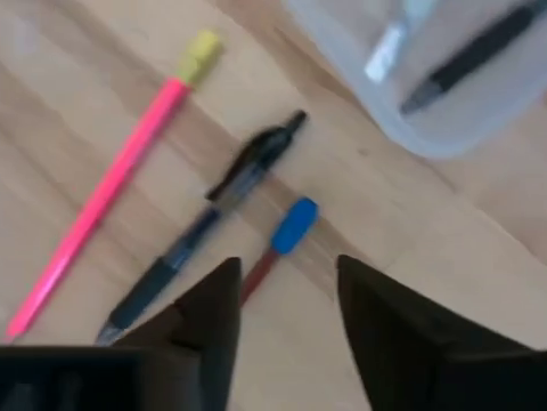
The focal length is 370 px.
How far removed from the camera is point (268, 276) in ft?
0.550

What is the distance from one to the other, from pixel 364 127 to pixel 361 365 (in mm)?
102

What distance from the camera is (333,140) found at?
0.160 metres

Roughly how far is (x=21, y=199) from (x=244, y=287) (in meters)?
0.118

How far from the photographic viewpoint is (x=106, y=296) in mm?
173

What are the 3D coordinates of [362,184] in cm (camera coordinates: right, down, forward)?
(3.8, -0.9, 16.1)

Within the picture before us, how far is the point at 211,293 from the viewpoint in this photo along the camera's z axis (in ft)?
0.251

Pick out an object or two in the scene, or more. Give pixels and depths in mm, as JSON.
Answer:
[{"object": "black pen", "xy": [201, 223], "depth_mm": 162}, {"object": "blue-capped red pencil", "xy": [280, 233], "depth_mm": 159}, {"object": "pink pencil", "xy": [109, 184], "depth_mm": 164}]

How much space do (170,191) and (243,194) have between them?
0.035m

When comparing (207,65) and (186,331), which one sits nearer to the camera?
(186,331)

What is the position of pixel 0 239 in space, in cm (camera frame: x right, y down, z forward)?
(-13.7, 1.7, 17.5)

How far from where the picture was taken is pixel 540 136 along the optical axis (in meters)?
0.155

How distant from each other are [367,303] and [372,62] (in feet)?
0.363

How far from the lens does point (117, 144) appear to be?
167 millimetres

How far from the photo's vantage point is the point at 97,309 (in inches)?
6.86

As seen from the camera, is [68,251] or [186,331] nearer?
[186,331]

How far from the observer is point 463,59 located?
152mm
